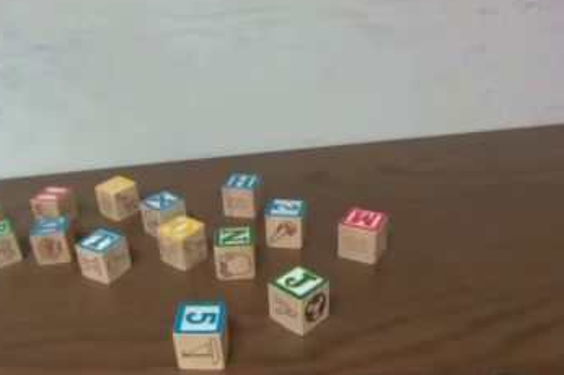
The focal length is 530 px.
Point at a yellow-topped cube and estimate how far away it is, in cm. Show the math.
Pixel: (116, 193)
Edge pixels: (111, 178), (124, 217)
Size in pixels = √((124 - 111)² + (217 - 178)²) = 41 px
Actual size ≈ 4.0 cm
Depth = focal length · actual size / size in pixels = 530 · 4.0 / 41 = 51.7 cm
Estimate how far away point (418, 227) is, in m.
0.444
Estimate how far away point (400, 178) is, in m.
0.523
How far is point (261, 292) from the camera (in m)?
0.393
